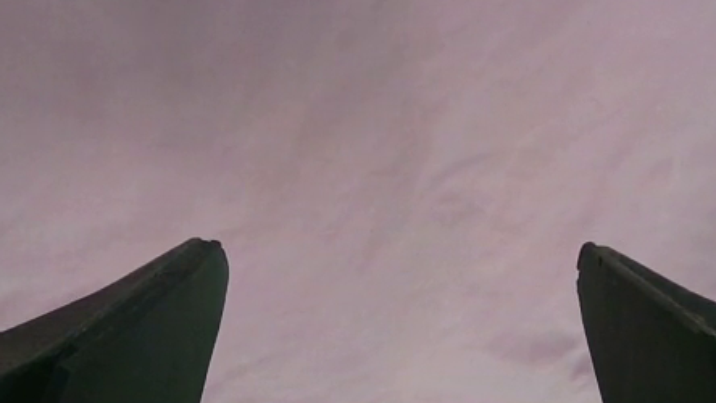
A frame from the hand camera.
Question: How far ahead, along the approach direction, is the cloth at (403, 41) from the gripper fingers?
Answer: 88 mm

